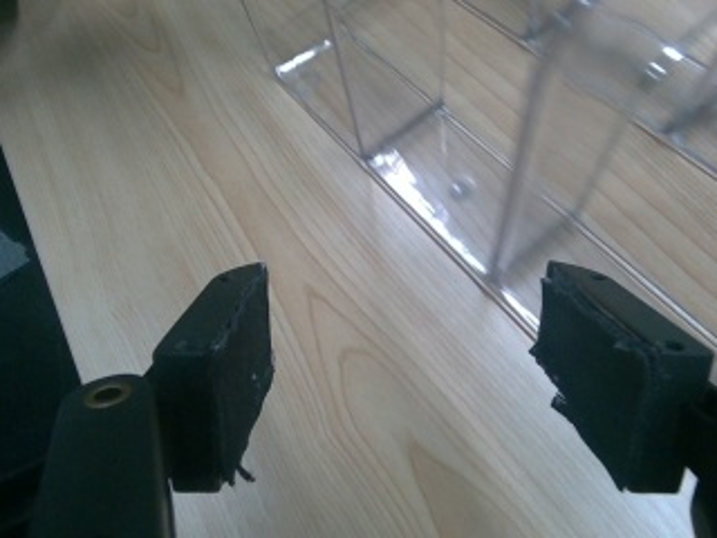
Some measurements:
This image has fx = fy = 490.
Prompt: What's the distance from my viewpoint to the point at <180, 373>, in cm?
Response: 6.9 cm

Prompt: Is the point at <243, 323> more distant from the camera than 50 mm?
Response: yes

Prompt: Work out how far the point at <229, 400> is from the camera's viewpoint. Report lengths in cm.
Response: 7.4 cm

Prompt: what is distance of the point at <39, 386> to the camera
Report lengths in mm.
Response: 282 mm

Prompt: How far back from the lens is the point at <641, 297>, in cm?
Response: 17.7 cm

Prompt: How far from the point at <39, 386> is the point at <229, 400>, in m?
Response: 0.270 m

